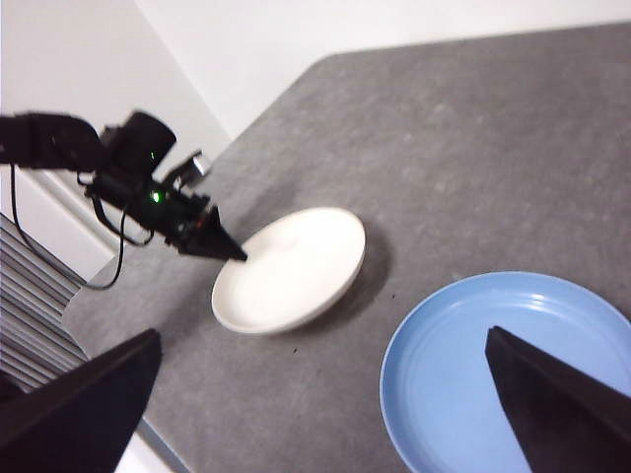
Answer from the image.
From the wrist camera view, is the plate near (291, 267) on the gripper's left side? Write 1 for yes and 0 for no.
1
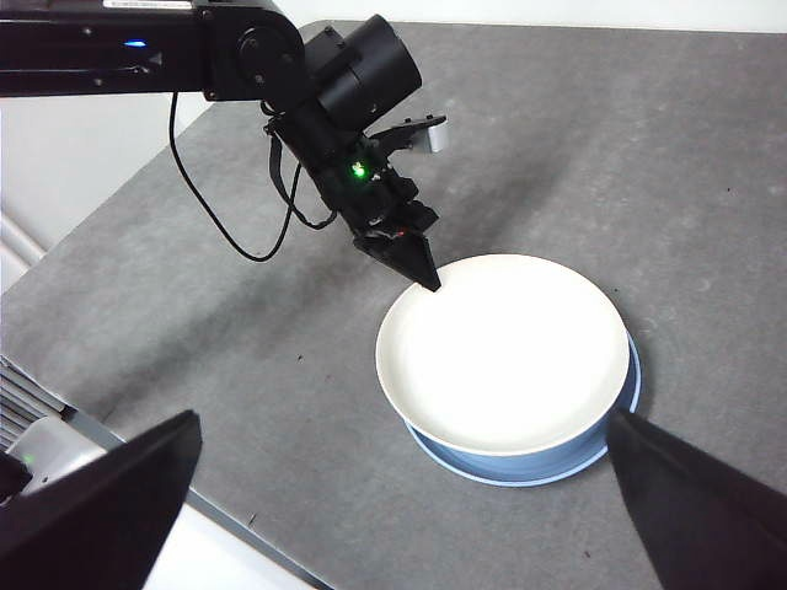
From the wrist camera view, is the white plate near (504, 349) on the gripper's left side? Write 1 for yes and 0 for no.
0
